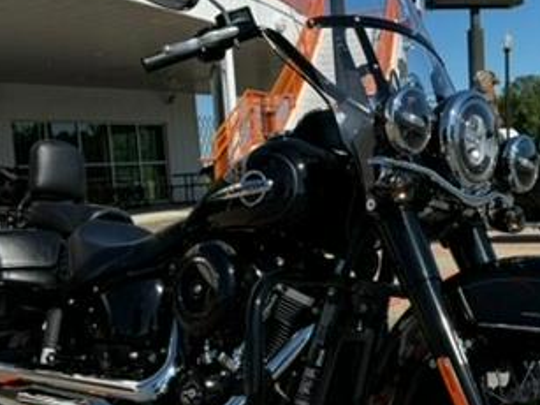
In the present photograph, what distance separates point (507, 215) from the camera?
259 cm

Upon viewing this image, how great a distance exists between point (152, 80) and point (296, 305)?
22156mm

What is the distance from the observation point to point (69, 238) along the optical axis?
3.48m

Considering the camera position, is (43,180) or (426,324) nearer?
(426,324)

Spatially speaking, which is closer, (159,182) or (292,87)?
(292,87)

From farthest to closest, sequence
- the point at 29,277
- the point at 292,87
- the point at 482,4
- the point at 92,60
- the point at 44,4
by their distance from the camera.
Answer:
the point at 482,4 > the point at 92,60 > the point at 44,4 > the point at 29,277 > the point at 292,87

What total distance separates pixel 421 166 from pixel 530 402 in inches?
26.7

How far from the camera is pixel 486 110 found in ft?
8.10

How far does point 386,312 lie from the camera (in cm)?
254

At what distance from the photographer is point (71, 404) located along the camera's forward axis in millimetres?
3031

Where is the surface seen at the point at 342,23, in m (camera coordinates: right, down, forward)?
(0.22, -0.55, 2.70)

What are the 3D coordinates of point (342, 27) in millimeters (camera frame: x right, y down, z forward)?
(224, -543, 2709)

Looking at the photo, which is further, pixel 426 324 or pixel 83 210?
pixel 83 210

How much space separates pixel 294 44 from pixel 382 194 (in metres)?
0.64

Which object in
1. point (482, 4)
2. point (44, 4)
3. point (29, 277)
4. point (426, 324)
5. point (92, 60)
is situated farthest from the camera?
point (482, 4)

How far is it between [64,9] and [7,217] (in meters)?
10.6

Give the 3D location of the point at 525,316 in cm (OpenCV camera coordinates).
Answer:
(65, 29, 222)

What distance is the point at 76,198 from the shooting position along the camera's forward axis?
3.95m

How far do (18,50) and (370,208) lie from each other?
16659mm

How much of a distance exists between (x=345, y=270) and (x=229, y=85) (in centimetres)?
1165

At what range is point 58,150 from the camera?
3.90 meters

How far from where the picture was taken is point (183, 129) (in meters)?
27.2

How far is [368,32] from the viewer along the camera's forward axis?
8.83ft
